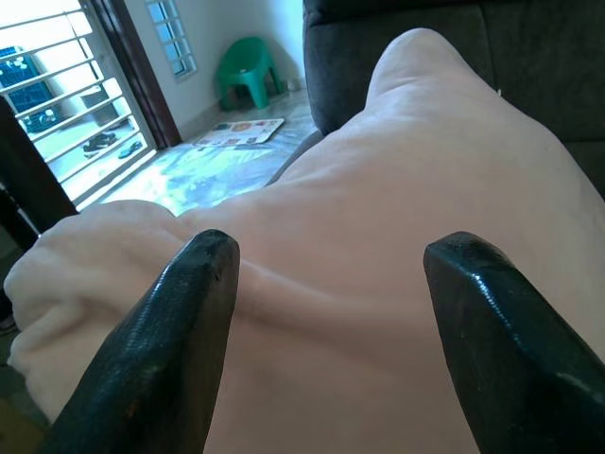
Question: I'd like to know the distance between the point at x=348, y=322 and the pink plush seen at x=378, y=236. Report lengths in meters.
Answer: roughly 0.042 meters

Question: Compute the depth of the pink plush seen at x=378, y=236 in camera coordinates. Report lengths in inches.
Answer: 6.2 inches from the camera.

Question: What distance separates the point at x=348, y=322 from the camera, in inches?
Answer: Approximately 5.1 inches.

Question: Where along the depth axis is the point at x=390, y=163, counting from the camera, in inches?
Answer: Depth: 7.6 inches.

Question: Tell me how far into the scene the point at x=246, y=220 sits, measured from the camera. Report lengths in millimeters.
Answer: It's roughly 158 millimeters from the lens.

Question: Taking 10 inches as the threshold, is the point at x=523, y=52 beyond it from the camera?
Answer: Yes

